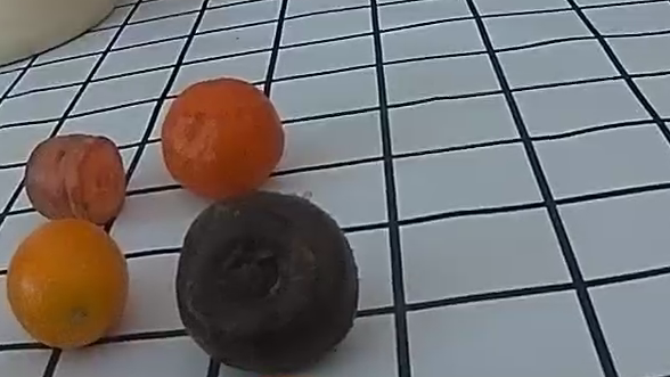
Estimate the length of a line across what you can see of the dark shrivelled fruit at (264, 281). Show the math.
Real span ≈ 4.3 cm
Edges: (174, 281), (358, 281)
Span in the image = 358 - 174 = 184 px
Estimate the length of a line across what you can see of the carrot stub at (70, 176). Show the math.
Real span ≈ 3.4 cm
Edges: (26, 169), (126, 186)
Span in the image = √((126 - 26)² + (186 - 169)²) = 101 px
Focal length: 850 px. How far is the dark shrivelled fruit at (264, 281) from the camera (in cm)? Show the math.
Depth = focal length × real span / span in the image = 850 × 4.3 / 184 = 19.9 cm
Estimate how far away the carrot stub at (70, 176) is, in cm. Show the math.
Depth = focal length × real span / span in the image = 850 × 3.4 / 101 = 28.6 cm
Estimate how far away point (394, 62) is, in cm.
35.3
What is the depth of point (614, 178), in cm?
25.0
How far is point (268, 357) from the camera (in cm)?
19.5
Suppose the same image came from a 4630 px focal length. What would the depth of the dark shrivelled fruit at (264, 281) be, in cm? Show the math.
Depth = focal length × real span / span in the image = 4630 × 4.3 / 184 = 108.2 cm
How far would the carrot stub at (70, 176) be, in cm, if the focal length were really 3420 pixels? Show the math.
Depth = focal length × real span / span in the image = 3420 × 3.4 / 101 = 115.1 cm
